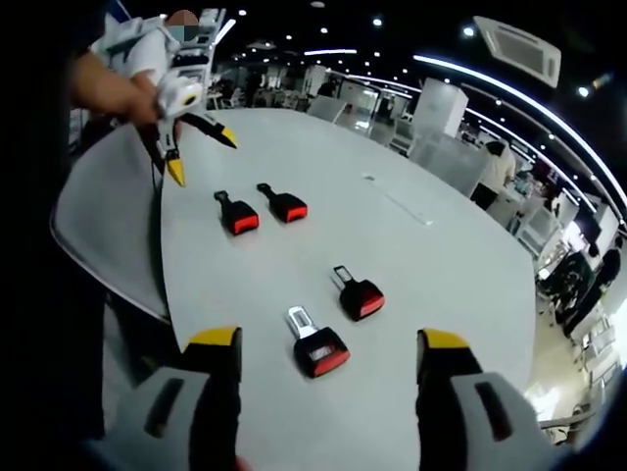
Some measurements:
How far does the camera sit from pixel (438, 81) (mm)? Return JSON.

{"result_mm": 3379}

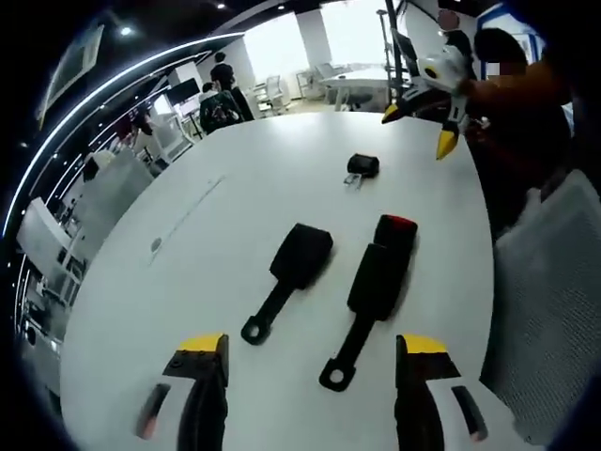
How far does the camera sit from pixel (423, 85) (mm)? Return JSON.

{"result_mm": 228}

